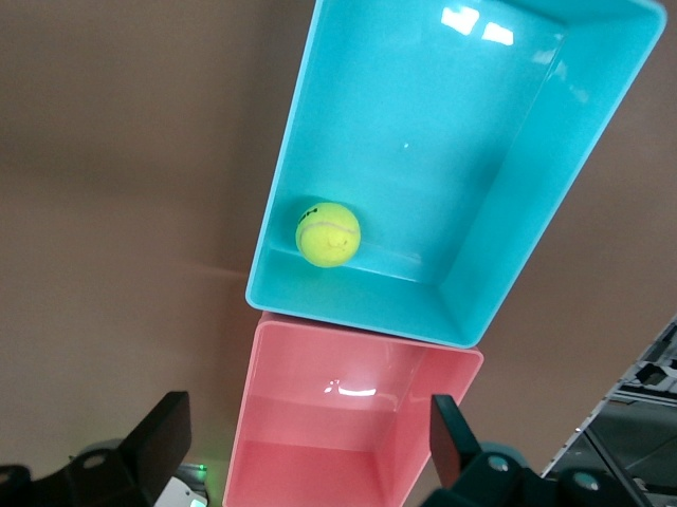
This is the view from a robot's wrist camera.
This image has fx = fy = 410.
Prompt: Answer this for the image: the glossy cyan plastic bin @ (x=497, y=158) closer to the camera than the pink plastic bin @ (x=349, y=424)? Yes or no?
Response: yes

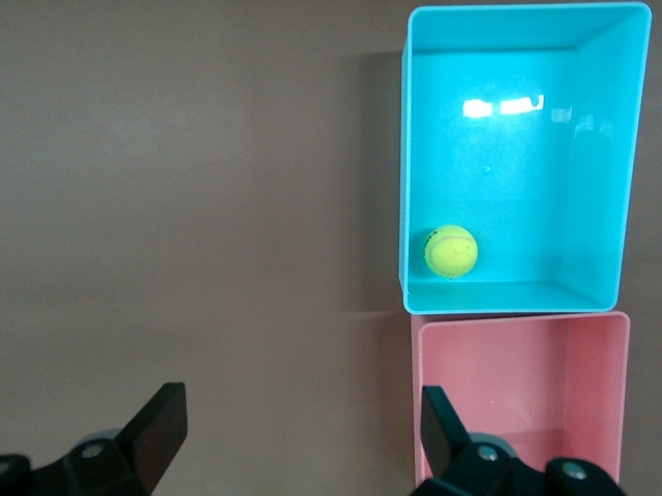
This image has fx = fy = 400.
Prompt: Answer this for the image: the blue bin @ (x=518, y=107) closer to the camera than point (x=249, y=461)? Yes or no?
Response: yes

